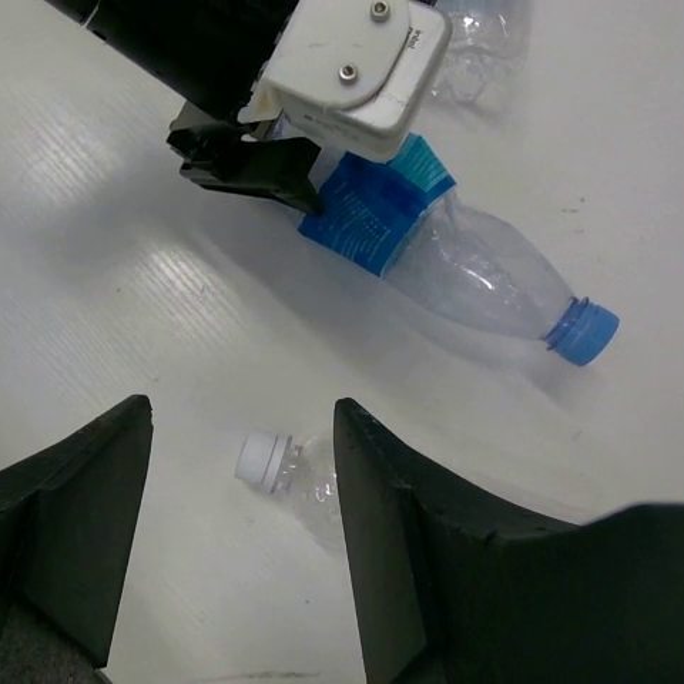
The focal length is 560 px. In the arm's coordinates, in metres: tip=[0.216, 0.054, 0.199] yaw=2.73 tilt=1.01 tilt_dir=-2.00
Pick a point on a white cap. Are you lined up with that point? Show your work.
White cap: at (267, 460)
Where the gripper would land if lowered straight down: (244, 414)
Gap right in the picture: about 0.012 m
Gap up in the picture: about -0.024 m
Picture right, in the arm's axes = (cos(yaw), sin(yaw)) = (cos(2.73), sin(2.73)) = (-0.916, 0.400)
Picture up, in the arm's axes = (-sin(yaw), cos(yaw)) = (-0.400, -0.916)
Move = gap right * picture right + gap up * picture up = 0.012 * (-0.916, 0.400) + (-0.024) * (-0.400, -0.916) = (-0.001, 0.027) m
Target = tip + move = (0.216, 0.054) + (-0.001, 0.027) = (0.215, 0.081) m
Length of the move = sqrt((-0.001)^2 + 0.027^2) = 0.027 m
Lined up (within 0.02 m)? 0.027 >= 0.02, so no
